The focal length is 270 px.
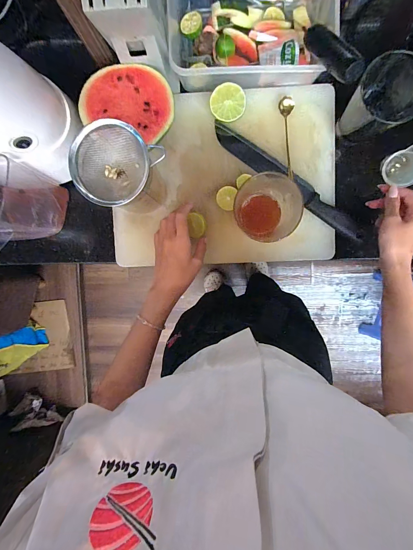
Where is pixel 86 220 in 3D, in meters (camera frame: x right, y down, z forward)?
(-0.233, -0.107, 0.534)

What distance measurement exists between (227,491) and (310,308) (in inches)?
51.73

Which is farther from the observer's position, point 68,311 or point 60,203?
point 68,311

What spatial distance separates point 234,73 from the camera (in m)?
0.461

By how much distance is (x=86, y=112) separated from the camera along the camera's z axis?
1.363ft

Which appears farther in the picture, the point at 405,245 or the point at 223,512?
the point at 405,245

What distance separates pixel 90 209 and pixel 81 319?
0.945 m

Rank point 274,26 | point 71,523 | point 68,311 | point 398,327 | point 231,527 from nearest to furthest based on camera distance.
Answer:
point 231,527, point 71,523, point 398,327, point 274,26, point 68,311

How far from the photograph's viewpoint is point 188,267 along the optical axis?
1.420ft

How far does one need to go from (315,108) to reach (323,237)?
221mm

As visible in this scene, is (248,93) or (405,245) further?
(248,93)

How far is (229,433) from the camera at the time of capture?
21.9cm

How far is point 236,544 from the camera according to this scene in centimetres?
14.6

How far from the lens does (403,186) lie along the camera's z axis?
42.6 cm

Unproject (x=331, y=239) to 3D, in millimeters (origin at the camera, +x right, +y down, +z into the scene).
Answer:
(223, -63, 486)

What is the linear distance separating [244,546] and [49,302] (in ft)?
4.364

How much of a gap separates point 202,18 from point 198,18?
25mm

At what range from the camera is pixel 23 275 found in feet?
3.538

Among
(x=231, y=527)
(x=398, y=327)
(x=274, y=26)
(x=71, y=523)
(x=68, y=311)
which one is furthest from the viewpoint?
(x=68, y=311)

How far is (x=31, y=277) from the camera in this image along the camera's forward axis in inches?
44.92

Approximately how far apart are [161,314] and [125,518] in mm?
259

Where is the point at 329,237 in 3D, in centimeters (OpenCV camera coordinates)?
(21.9, -6.7, 48.5)

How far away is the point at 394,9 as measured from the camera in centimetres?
51.8
